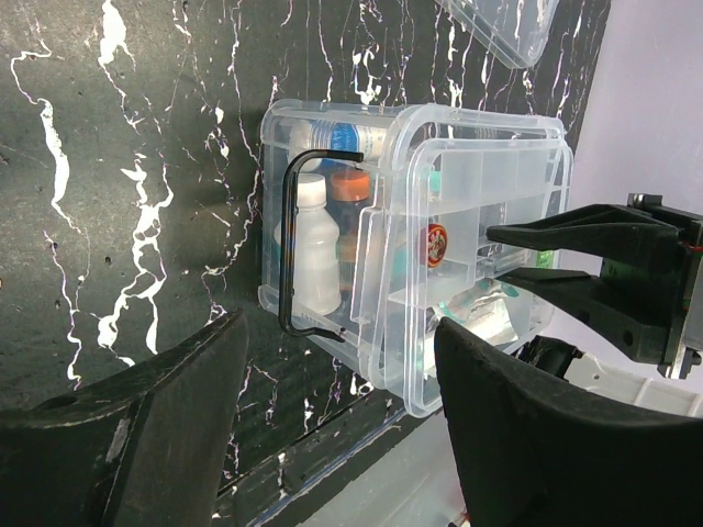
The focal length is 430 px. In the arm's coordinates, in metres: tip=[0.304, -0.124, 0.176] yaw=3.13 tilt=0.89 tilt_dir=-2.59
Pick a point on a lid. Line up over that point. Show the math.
Lid: at (311, 183)
Where the gripper would land: (143, 216)
Offset right in the picture ~ 0.096 m
Offset up in the picture ~ 0.009 m
Picture right, in the arm's axes = (cos(yaw), sin(yaw)) = (cos(3.13), sin(3.13)) = (-1.000, 0.012)
Picture up, in the arm's axes = (-sin(yaw), cos(yaw)) = (-0.012, -1.000)
Move = offset right * picture right + offset up * picture up = 0.096 * (-1.000, 0.012) + 0.009 * (-0.012, -1.000) = (-0.096, -0.008) m
Target = tip + move = (0.304, -0.124) + (-0.096, -0.008) = (0.208, -0.132) m
Distance to move = sqrt((-0.096)**2 + (-0.008)**2) = 0.096 m
Lined up to begin with (within 0.02 m)? 0.096 >= 0.02, so no
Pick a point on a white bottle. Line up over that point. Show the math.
White bottle: at (315, 275)
Where the gripper would land: (143, 216)
Offset right in the picture ~ 0.091 m
Offset up in the picture ~ -0.054 m
Picture right, in the arm's axes = (cos(yaw), sin(yaw)) = (cos(3.13), sin(3.13)) = (-1.000, 0.012)
Picture up, in the arm's axes = (-sin(yaw), cos(yaw)) = (-0.012, -1.000)
Move = offset right * picture right + offset up * picture up = 0.091 * (-1.000, 0.012) + (-0.054) * (-0.012, -1.000) = (-0.090, 0.055) m
Target = tip + move = (0.304, -0.124) + (-0.090, 0.055) = (0.214, -0.069) m
Distance to move = sqrt((-0.090)**2 + 0.055**2) = 0.105 m
Lined up to begin with (within 0.02 m)? 0.105 >= 0.02, so no
